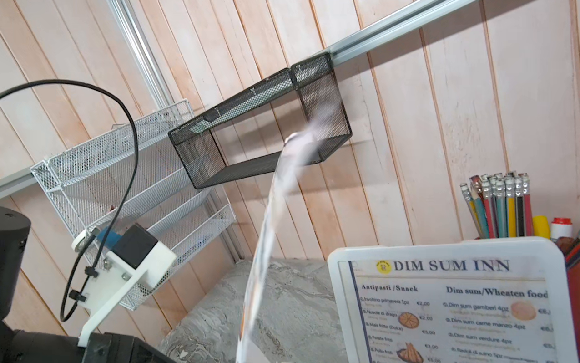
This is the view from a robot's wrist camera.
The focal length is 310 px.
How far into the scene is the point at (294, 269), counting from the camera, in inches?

28.7 in.

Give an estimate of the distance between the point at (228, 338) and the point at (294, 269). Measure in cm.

21.9 cm.

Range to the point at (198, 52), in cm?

70.6 cm.

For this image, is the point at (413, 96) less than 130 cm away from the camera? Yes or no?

Yes.

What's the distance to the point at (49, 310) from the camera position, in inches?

20.7 in.

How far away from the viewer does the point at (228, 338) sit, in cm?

58.5 cm.

